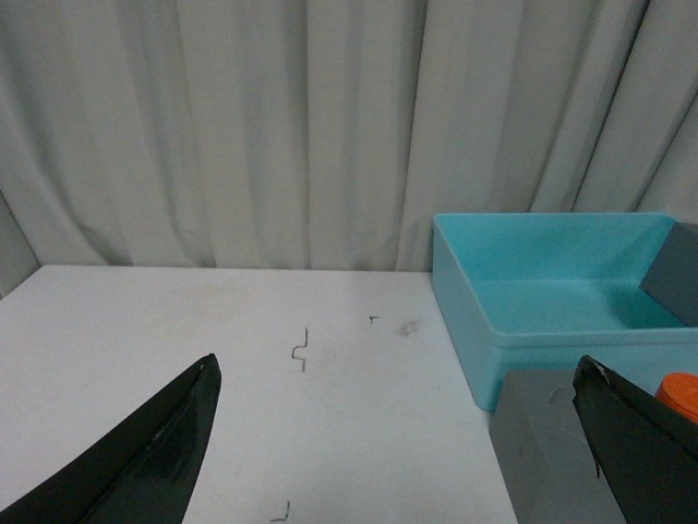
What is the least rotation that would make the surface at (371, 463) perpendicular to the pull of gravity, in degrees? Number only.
0
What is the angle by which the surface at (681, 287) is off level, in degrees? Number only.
85
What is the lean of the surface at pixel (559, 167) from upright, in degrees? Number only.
5
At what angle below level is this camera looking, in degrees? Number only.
31
